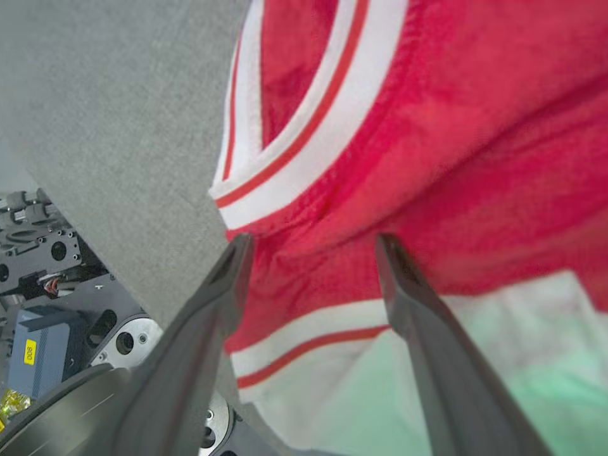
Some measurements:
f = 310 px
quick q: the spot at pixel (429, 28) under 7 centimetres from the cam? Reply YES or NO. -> NO
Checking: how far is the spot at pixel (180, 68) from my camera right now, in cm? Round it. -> Roughly 13 centimetres from the viewpoint.
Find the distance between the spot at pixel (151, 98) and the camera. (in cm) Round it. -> It's roughly 13 centimetres from the lens.
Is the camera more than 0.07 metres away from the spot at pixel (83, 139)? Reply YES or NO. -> YES
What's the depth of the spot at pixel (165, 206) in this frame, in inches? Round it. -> Depth: 5 inches.
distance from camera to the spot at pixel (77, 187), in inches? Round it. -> Roughly 6 inches from the viewpoint.
